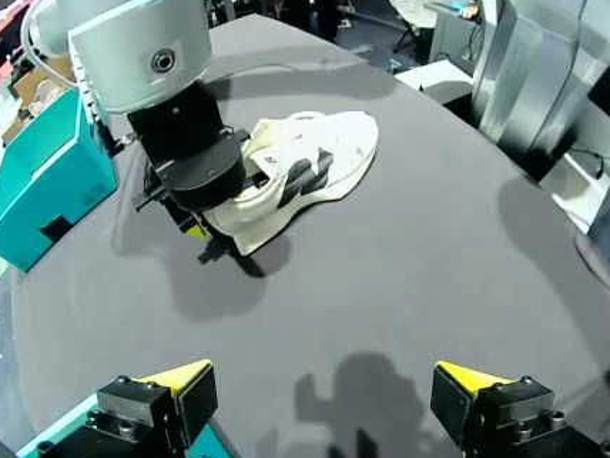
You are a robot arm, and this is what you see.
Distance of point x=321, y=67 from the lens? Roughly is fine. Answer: 25 inches, roughly.
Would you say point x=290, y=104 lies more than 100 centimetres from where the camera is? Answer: nope
